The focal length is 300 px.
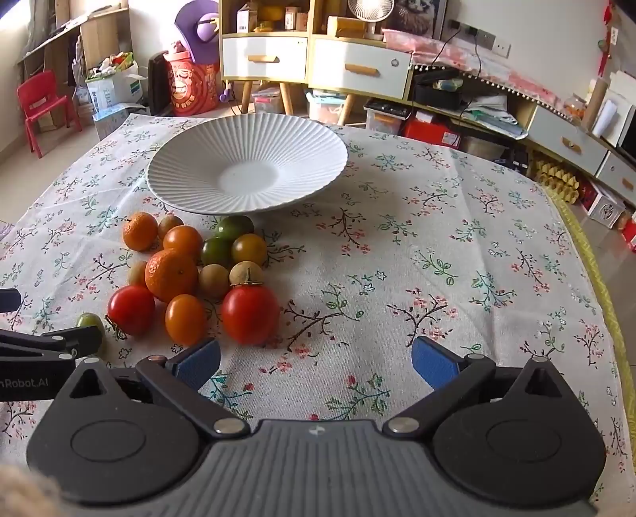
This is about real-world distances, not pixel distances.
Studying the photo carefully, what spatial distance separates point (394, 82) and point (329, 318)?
1063mm

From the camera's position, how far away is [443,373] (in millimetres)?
97

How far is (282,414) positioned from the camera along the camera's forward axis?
165 millimetres

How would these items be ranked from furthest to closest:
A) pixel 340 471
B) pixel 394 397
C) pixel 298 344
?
pixel 298 344, pixel 394 397, pixel 340 471

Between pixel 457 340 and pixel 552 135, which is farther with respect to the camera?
pixel 552 135

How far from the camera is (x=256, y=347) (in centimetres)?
19.5

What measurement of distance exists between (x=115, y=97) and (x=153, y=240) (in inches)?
58.99

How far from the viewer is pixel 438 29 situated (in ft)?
2.835

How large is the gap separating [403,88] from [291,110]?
485 mm

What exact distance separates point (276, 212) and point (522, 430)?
261mm

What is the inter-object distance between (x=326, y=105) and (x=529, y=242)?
106.7 centimetres

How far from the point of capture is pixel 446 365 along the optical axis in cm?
9.6

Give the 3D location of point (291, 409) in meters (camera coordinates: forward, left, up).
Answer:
(0.168, 0.014, -0.085)

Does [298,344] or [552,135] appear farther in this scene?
[552,135]

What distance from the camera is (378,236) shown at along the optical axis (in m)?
0.267

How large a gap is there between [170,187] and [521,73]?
1362 mm

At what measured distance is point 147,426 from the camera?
49 millimetres

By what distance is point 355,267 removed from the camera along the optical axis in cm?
24.3

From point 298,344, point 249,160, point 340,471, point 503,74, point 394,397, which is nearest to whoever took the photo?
point 340,471

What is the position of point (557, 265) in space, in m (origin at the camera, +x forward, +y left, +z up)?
(0.261, -0.285, 0.006)

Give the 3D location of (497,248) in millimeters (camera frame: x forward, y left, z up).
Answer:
(264, -189, 22)

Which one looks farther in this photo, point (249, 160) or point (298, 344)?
point (249, 160)

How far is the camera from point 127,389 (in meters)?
0.072
